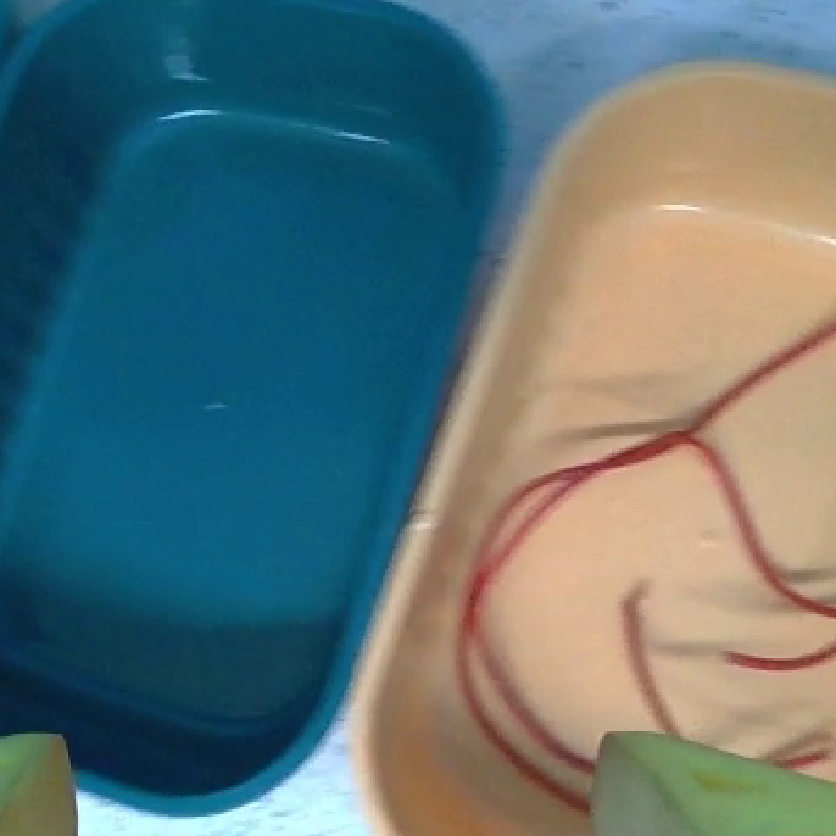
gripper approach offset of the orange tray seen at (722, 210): 25 centimeters
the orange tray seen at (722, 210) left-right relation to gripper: right
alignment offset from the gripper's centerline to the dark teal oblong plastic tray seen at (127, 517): 7 centimeters to the left / 10 centimeters down
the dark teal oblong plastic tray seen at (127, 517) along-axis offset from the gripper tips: 22 centimeters
